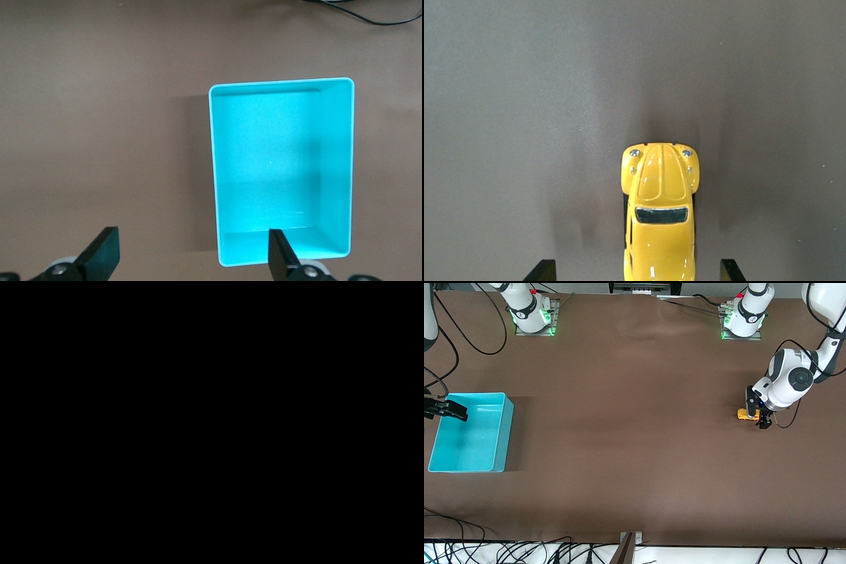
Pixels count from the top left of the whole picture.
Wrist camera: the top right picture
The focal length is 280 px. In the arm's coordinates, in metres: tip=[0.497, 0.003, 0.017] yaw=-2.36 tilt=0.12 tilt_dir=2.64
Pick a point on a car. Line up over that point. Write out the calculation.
Car: pixel (660, 221)
Where the gripper would land: (638, 264)
Offset right in the picture ≈ 0.013 m
Offset up in the picture ≈ 0.030 m
Picture right, in the arm's axes = (cos(yaw), sin(yaw)) = (cos(-2.36), sin(-2.36)) = (-0.710, -0.704)
Picture up, in the arm's axes = (-sin(yaw), cos(yaw)) = (0.704, -0.710)
Move = offset right · picture right + offset up · picture up = 0.013 · (-0.710, -0.704) + 0.030 · (0.704, -0.710) = (0.012, -0.030) m
Target = tip + move = (0.497, 0.003) + (0.012, -0.030) = (0.509, -0.027) m
Length of the move = √(0.012² + (-0.030)²) = 0.032 m
Lined up to begin with (within 0.02 m)? 0.032 ≥ 0.02, so no
